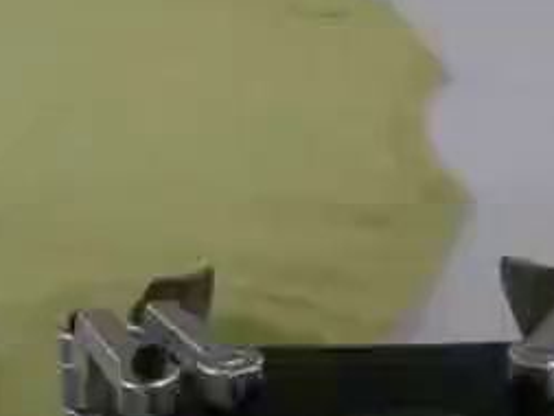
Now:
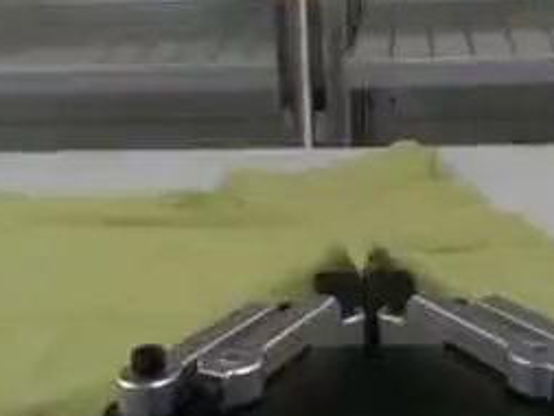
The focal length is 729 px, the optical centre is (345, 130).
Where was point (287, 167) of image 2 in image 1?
out of view
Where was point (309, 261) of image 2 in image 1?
[222, 19]
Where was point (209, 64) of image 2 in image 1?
out of view
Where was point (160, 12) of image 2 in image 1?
out of view
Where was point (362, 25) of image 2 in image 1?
out of view
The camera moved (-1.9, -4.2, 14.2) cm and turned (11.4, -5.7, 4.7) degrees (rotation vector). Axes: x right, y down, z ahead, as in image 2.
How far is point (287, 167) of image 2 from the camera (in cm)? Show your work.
In image 1: out of view, so can't triangulate
Depth by eye: about 53.4 cm
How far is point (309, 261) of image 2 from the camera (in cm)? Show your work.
In image 1: (222, 19)
Lens distortion: small
Corrected for the turn = (222, 19) rotated by (-11.4, 5.7, -4.7) degrees = (294, 173)
Disparity in y = 173 - 261 = -88 px
Pixels from centre = 173 - 130 = 43 px
Depth = (focal length * move down - pixels from centre * move ahead) / disparity = (729 * (-4.2) - 43 * 14.2) / (-88) = (-3061.8 - 610.6) / (-88) = -3672.4 / (-88) = 41.7 cm
